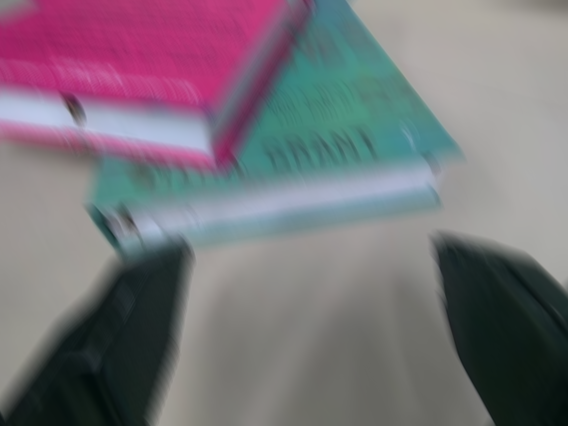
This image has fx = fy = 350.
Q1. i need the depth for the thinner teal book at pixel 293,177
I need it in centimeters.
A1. 14.8 centimeters.

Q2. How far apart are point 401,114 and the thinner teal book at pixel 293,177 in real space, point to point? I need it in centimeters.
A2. 7.0 centimeters.

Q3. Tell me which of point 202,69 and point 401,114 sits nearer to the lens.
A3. Point 202,69.

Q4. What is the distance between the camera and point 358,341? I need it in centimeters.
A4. 13.6 centimeters.

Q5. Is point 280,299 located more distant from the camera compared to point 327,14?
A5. Nope.

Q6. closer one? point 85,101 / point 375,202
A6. Point 85,101.

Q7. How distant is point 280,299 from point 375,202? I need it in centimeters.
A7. 7.0 centimeters.

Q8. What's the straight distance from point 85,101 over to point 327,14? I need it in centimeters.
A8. 18.6 centimeters.

